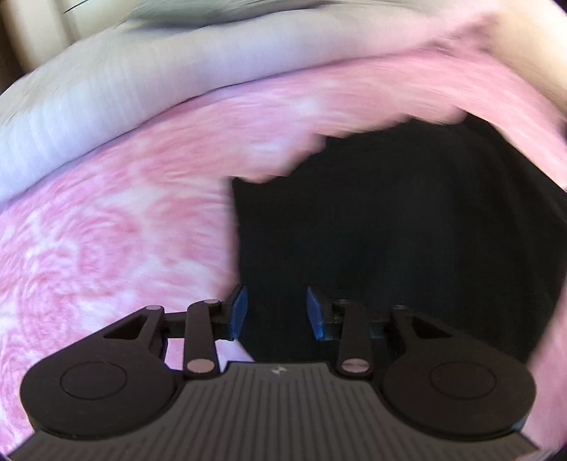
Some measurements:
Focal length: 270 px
lens-to-pixel (x=269, y=399) distance:
2.0 inches
camera depth of pixel (x=190, y=347):
2.8 inches
pixel (x=377, y=35) depth (from camera):
16.2 inches
